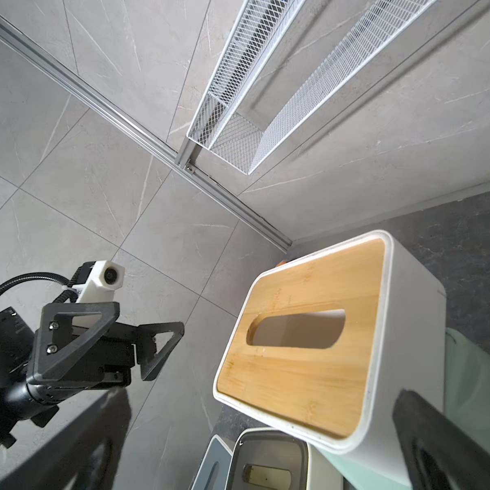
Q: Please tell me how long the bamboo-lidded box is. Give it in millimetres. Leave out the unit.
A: 183
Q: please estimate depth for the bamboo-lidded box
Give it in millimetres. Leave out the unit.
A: 178
